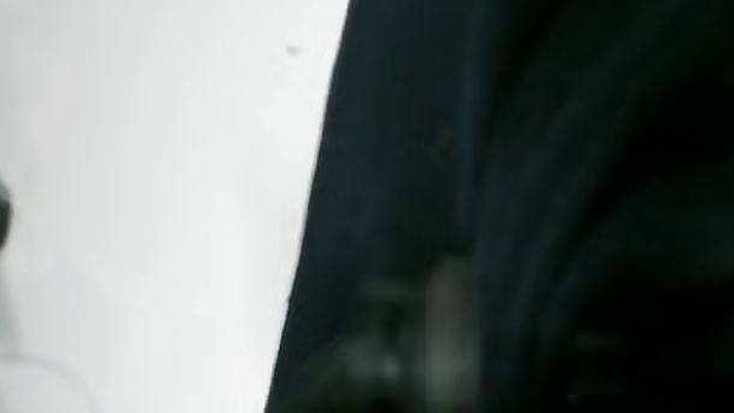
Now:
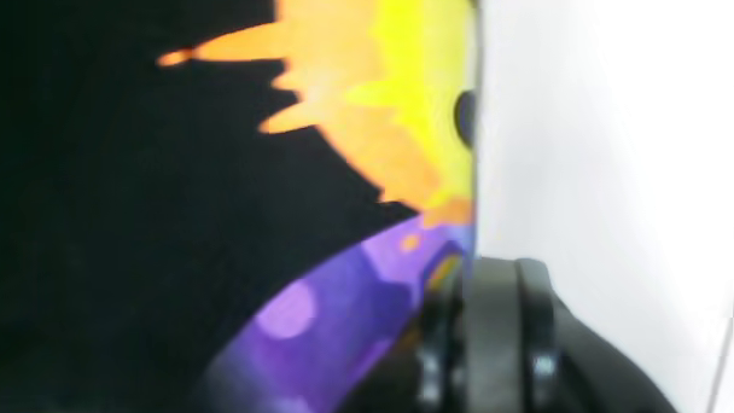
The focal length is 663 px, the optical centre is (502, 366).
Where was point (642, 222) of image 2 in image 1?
out of view
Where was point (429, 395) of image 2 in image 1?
on the gripper
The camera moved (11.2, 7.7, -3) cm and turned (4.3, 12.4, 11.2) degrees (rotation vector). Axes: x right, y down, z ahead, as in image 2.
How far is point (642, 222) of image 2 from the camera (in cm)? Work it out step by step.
Same point in image 1: out of view, so can't triangulate
Estimated depth ~ 17.8 cm
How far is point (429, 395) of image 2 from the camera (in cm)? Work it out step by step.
Same point in image 1: it moves with the camera, so can't triangulate
Estimated depth ~ 9.2 cm
